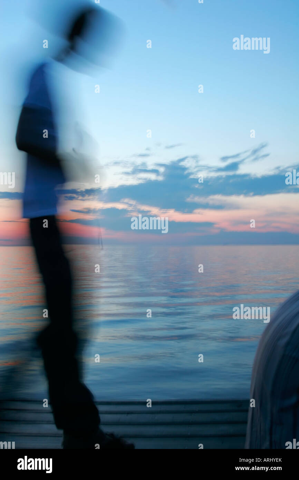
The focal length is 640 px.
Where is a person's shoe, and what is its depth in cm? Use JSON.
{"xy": [95, 441], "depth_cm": 247.1}
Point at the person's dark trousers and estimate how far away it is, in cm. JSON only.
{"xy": [60, 334], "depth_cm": 235.8}
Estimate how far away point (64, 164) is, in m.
2.347
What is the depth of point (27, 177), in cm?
233.4
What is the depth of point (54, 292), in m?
2.364
